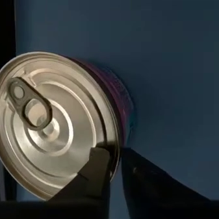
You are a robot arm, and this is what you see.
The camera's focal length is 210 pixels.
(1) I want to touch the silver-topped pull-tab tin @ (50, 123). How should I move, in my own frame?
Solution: left: 0.038 metres, up: 0.013 metres and forward: 0.012 metres
